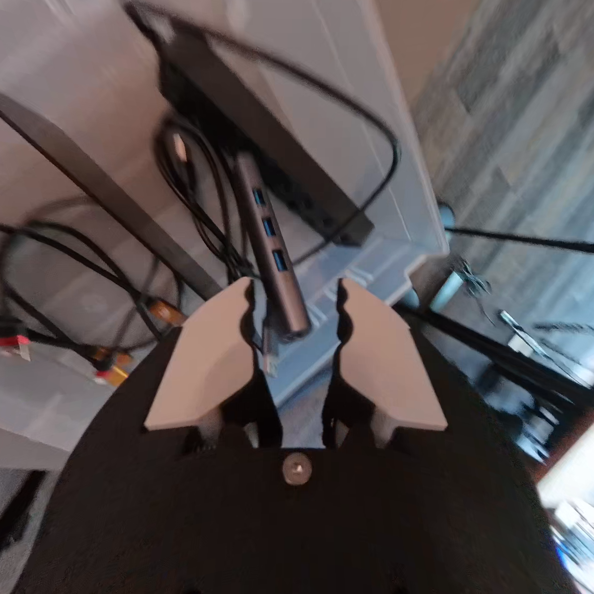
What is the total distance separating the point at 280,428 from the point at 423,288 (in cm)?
136.4

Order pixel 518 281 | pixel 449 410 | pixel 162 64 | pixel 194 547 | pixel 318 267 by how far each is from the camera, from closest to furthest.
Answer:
1. pixel 194 547
2. pixel 449 410
3. pixel 162 64
4. pixel 318 267
5. pixel 518 281

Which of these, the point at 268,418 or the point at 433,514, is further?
the point at 268,418

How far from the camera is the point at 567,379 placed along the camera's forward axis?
82.2 cm

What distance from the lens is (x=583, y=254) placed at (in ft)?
5.993

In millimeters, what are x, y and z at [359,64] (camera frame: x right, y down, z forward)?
(30, -111, 119)

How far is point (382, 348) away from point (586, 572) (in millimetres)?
2977

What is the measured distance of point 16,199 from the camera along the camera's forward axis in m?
0.156

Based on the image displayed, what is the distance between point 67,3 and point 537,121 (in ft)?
6.067

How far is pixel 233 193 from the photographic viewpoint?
20.0 centimetres

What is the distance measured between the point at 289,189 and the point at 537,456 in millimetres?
1449

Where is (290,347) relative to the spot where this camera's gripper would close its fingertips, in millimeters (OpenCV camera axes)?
(-4, 45, 38)

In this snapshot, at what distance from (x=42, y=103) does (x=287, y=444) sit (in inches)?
53.90

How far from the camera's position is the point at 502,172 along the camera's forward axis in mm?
1256

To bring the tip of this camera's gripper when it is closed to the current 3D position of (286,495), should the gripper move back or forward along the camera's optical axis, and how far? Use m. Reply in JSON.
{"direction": "back", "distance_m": 0.099}

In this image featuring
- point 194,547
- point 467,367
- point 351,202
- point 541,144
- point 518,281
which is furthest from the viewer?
point 467,367

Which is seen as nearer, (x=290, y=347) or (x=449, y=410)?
(x=449, y=410)

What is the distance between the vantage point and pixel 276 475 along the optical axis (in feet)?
0.160

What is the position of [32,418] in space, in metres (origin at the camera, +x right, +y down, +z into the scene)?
(-0.179, 0.082, 0.169)

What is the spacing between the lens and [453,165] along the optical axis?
1.136m

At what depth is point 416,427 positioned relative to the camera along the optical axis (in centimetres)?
6.2

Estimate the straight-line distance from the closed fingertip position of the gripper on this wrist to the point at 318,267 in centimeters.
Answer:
9.1

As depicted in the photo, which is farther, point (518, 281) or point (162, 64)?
point (518, 281)

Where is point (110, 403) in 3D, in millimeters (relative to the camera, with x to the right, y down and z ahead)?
(-49, 28, 66)

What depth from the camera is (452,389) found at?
0.232ft

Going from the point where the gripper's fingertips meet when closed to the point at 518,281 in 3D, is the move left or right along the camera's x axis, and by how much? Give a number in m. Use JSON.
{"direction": "right", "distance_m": 1.465}

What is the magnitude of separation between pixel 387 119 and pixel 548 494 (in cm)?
129.4
